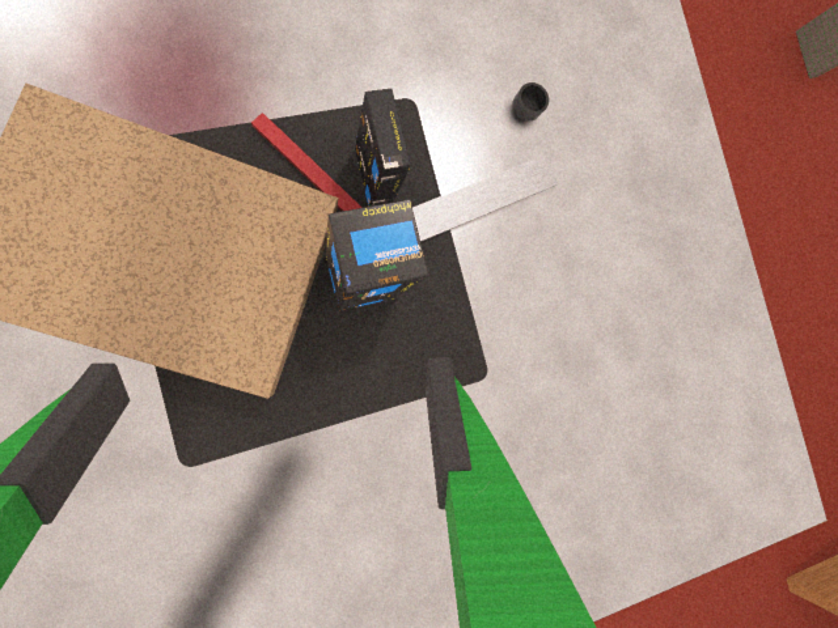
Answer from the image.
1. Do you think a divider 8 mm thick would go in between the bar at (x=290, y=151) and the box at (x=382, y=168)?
no
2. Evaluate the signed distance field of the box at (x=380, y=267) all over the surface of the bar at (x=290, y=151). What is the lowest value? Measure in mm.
8 mm
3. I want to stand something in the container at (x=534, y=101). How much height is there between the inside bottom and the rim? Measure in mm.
13 mm
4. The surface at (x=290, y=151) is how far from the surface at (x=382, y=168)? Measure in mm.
126 mm
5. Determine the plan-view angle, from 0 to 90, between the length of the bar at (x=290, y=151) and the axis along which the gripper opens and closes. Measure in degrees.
43°
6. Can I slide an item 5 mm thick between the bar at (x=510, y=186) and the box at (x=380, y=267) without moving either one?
yes
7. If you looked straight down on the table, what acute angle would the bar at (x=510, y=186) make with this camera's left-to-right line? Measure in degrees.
25°
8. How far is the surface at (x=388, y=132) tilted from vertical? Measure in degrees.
90°
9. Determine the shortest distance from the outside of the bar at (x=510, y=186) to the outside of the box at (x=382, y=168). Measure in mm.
9 mm
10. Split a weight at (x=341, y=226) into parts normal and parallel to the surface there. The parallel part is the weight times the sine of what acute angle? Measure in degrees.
0°
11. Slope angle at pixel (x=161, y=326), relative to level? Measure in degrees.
0°
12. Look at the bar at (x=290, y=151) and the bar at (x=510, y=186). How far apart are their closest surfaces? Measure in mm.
7 mm
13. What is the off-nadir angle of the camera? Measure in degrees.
12°
